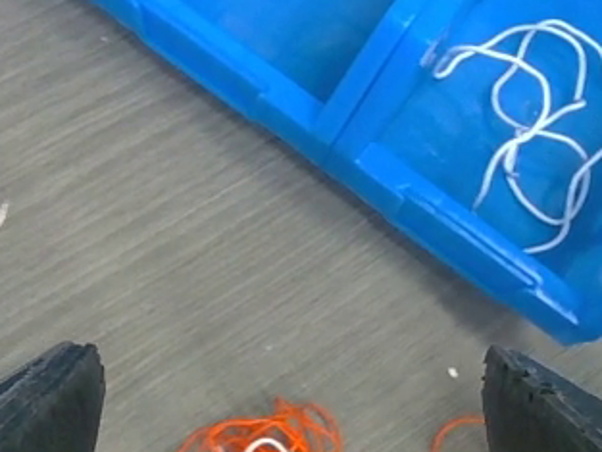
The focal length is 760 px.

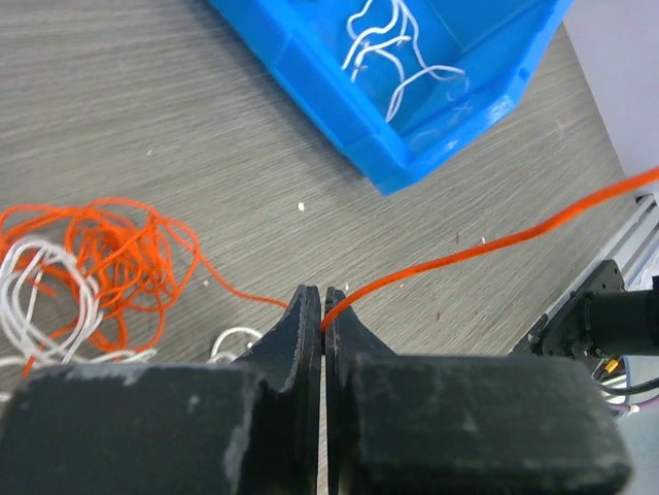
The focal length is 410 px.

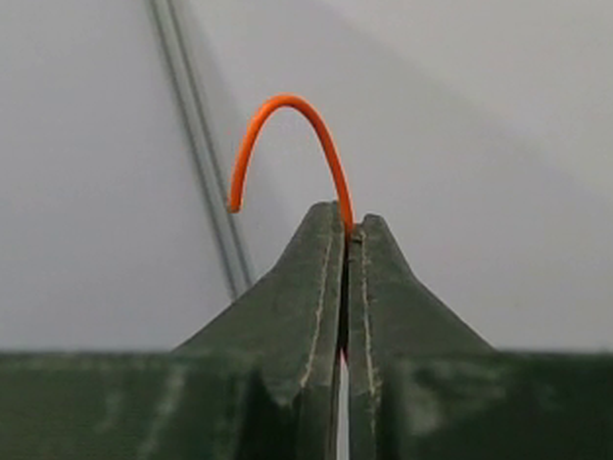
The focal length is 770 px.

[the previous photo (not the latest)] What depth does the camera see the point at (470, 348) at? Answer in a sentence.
The distance between the lens and the point at (470, 348) is 32.8 centimeters.
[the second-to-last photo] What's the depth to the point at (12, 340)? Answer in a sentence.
From the lens, the point at (12, 340) is about 16.7 centimeters away.
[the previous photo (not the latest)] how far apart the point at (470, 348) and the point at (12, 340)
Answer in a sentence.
The point at (470, 348) and the point at (12, 340) are 29.8 centimeters apart.
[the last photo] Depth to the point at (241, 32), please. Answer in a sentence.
The point at (241, 32) sits 89.1 centimeters from the camera.
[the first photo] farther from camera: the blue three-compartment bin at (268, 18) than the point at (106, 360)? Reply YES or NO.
YES
